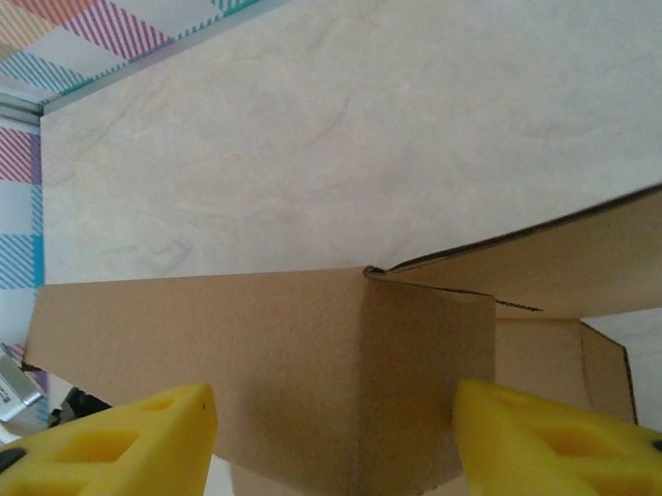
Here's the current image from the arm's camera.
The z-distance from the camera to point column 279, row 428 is 9cm.
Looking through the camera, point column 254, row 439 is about 10cm away.
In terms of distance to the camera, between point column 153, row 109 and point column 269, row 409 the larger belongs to point column 153, row 109.
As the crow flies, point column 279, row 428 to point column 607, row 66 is 32cm.
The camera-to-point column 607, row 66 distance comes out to 28cm.
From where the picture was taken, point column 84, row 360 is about 19cm away.
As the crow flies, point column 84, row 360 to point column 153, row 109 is 41cm.
